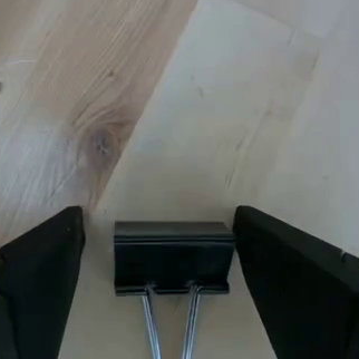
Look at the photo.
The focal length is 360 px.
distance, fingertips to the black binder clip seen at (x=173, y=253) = 0.016 m
